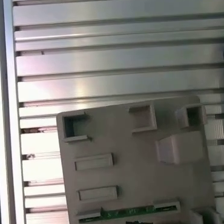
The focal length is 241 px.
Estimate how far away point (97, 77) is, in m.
0.36
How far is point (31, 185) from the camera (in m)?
0.36
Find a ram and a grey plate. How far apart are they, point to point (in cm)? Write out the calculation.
Ram: at (126, 213), depth ≈ 34.4 cm
Grey plate: at (137, 174), depth ≈ 35.2 cm
Difference across the image ≈ 5.7 cm
Depth difference = 35.2 - 34.4 = 0.8 cm
Total distance = sqrt(difference across the image^2 + depth difference^2) = sqrt(5.7^2 + 0.8^2) = 5.8 cm
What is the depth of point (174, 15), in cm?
37.0
